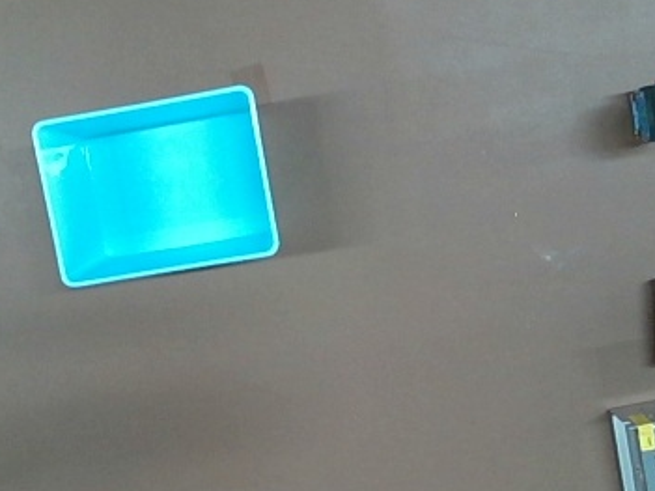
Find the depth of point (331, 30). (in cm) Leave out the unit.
51.4
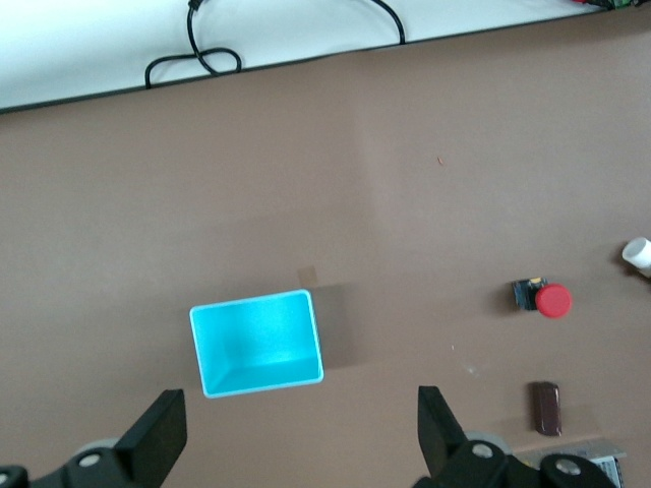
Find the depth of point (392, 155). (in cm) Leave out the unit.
51.8
